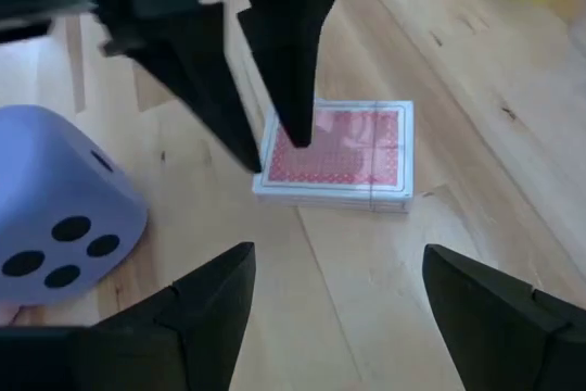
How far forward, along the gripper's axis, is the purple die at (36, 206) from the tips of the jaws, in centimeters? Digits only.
5.1

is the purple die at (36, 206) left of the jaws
yes

